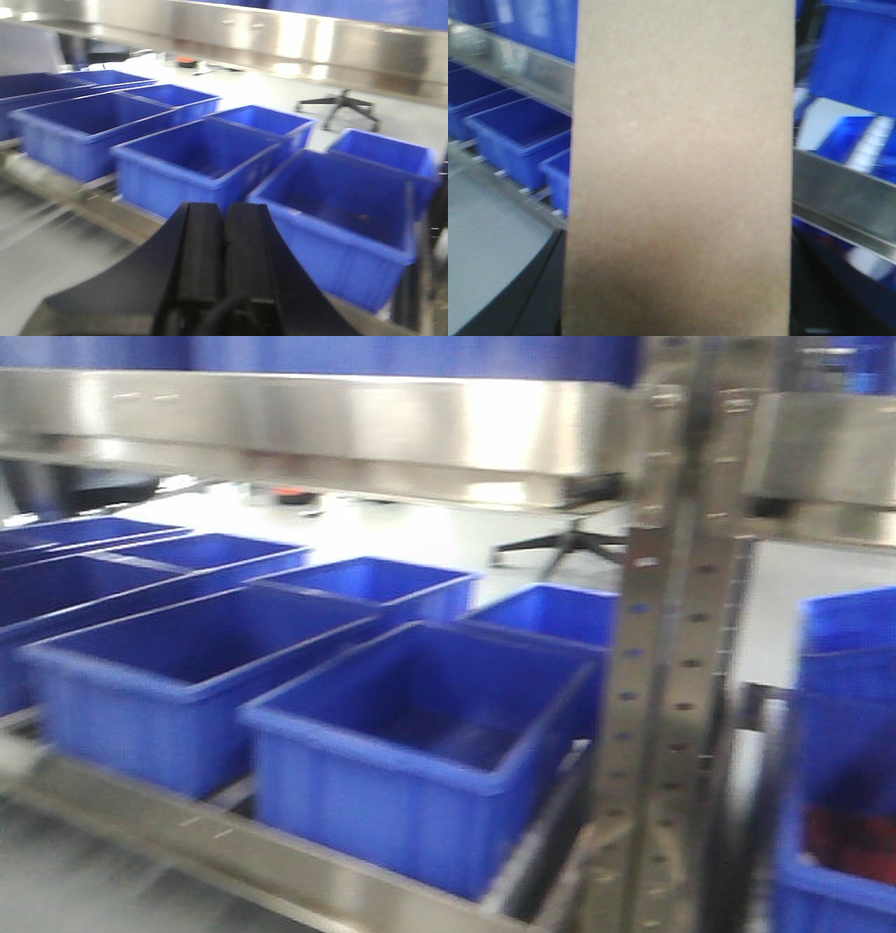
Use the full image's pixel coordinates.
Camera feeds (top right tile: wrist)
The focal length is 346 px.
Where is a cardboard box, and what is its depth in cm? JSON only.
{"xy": [679, 168], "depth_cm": 8.2}
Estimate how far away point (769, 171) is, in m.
0.083
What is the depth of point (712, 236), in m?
0.081
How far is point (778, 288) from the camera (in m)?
0.080
